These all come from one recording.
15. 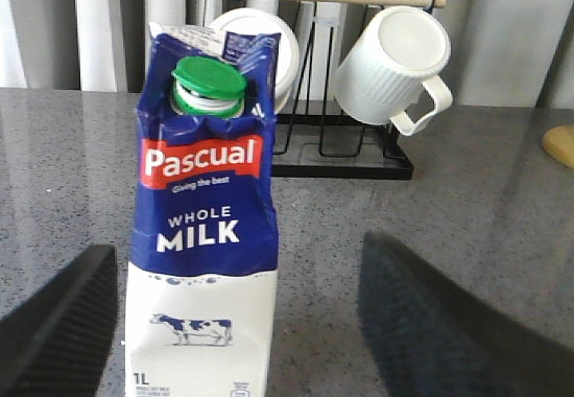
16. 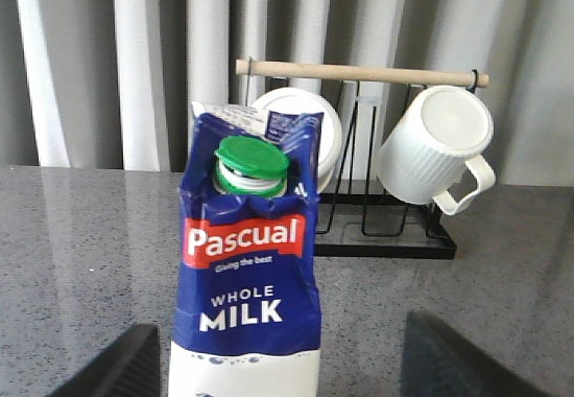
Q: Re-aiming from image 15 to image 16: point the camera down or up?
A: Up
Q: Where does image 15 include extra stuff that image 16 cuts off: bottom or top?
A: Bottom
